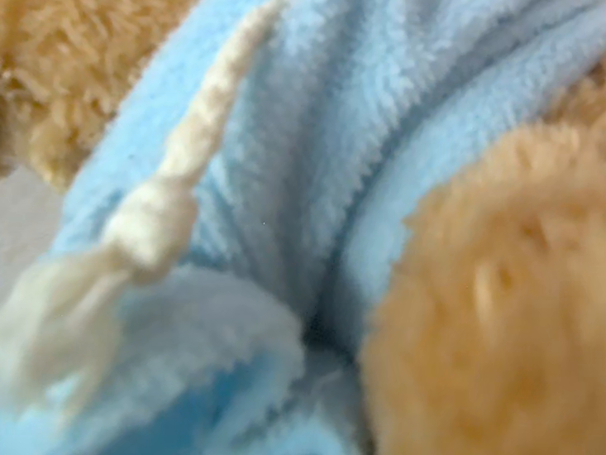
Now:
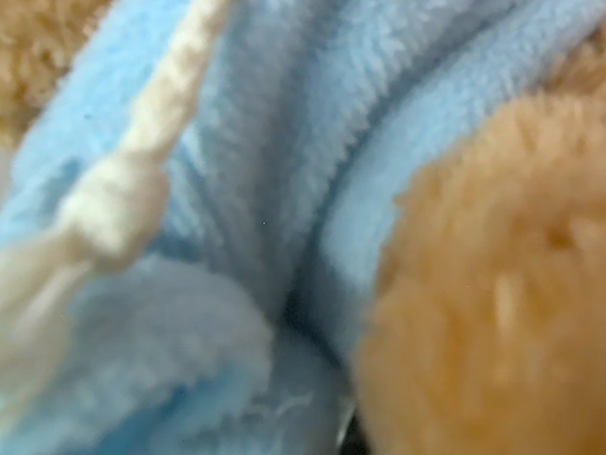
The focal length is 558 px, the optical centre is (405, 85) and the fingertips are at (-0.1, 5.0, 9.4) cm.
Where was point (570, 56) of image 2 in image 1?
[571, 89]
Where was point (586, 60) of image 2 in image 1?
[586, 93]
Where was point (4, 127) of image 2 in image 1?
[58, 169]
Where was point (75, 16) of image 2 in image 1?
[121, 67]
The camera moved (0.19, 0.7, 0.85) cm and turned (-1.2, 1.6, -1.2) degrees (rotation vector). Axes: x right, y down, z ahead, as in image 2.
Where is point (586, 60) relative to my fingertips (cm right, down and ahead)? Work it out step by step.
Match in image 1: (586, 93)
Lens distortion: small, but non-square pixels can throw off triangulation
Depth by eye ≈ 7.9 cm
Right of the camera = (x − centre x) × depth ÷ focal length = (586 − 405) × 7.9 ÷ 558 = 2.6 cm
Down from the camera = (y − centre y) × depth ÷ focal length = (60 − 85) × 7.9 ÷ 558 = -0.4 cm
From the fingertips = (right, down, depth) − fingertips = (2.6, -0.4, 7.9) − (-0.1, 5.0, 9.4) = (2.7, -5.4, -1.5) cm
Between the fingers? no
